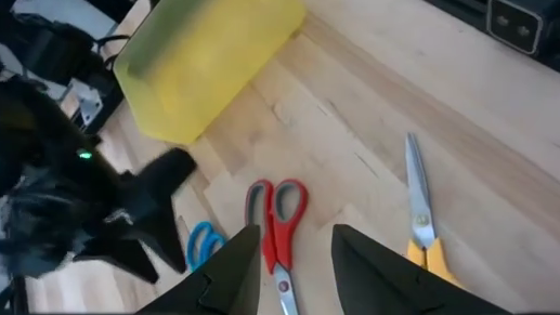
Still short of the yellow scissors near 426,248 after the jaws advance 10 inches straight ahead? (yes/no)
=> no
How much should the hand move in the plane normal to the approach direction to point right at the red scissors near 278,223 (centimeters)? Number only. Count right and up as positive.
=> 0.2, -11.2
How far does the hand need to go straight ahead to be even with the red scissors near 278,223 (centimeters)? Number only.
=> 22.4
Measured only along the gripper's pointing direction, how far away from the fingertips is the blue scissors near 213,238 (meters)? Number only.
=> 0.261
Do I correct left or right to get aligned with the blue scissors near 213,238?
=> left
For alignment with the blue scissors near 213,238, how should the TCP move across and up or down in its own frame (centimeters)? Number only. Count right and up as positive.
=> -7.2, -15.0
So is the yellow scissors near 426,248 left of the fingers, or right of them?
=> right
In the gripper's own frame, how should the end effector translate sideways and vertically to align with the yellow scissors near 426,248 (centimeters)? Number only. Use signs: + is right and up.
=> 11.7, -9.4
